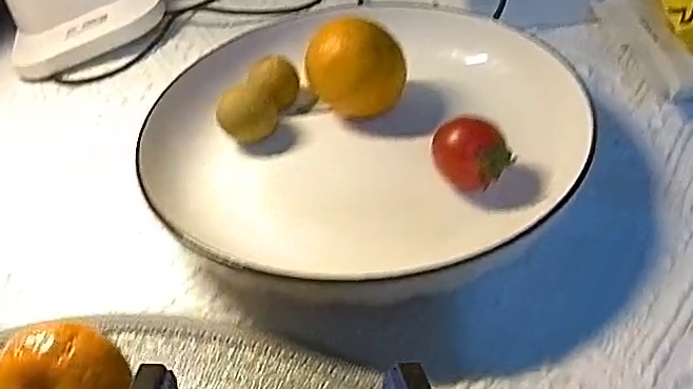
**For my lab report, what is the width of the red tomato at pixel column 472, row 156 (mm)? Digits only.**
28

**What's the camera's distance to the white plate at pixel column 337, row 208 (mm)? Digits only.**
243

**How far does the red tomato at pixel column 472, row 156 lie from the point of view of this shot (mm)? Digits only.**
219

